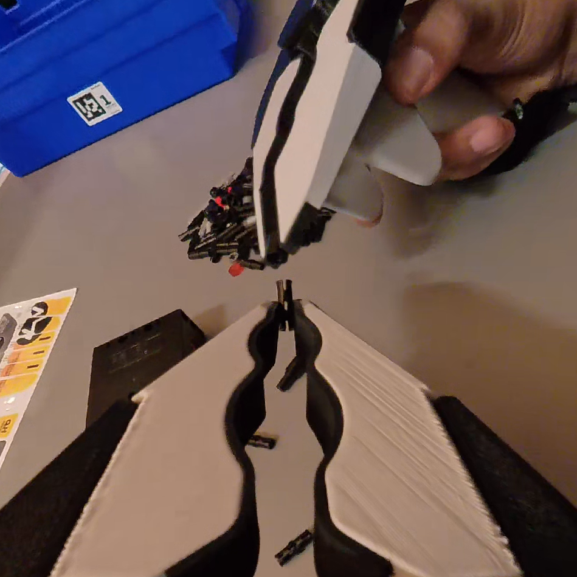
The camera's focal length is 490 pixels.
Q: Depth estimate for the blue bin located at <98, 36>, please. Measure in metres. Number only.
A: 0.436
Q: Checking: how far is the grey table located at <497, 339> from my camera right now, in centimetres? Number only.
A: 19.9
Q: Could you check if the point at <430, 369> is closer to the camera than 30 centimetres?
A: yes
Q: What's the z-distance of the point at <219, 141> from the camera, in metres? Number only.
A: 0.407
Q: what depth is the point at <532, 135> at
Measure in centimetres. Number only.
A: 25.1
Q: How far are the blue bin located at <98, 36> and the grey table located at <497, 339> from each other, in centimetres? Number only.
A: 40.6
